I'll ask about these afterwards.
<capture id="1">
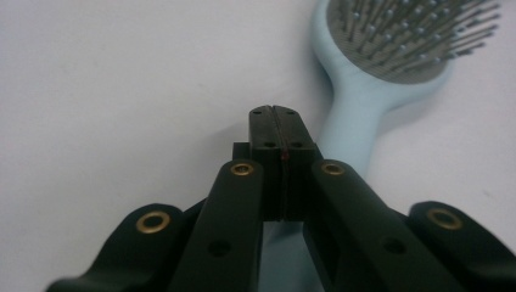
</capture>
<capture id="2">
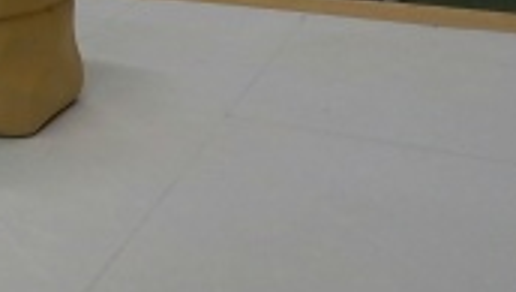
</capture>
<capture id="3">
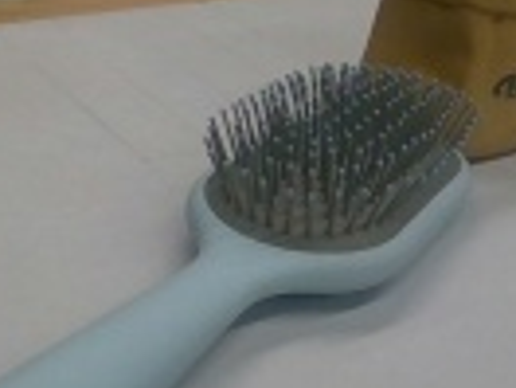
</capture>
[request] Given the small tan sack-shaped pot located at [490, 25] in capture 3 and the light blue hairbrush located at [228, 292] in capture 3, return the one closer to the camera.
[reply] light blue hairbrush
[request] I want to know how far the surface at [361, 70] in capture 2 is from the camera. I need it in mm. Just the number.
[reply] 363
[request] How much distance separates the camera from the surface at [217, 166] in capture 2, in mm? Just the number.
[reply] 275
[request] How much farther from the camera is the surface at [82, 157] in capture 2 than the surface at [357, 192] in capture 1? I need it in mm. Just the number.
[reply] 210
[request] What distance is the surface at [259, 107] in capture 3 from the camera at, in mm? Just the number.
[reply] 267
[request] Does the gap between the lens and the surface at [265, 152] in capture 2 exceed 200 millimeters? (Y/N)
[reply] Y
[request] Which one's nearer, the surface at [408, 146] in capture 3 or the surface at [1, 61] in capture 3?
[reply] surface at [408, 146] in capture 3
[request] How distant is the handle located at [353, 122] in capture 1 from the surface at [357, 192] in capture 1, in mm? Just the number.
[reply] 42
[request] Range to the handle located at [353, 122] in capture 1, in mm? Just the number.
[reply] 103
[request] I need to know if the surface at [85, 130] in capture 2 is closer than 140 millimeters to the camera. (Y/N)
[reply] N
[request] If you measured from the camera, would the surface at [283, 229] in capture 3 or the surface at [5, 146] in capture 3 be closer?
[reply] surface at [283, 229] in capture 3
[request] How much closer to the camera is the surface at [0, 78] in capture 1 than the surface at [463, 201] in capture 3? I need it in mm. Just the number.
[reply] 180
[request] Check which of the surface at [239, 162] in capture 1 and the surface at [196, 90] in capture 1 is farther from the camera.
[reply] surface at [196, 90] in capture 1
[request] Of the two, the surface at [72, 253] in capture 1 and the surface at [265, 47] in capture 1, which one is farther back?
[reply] surface at [265, 47] in capture 1
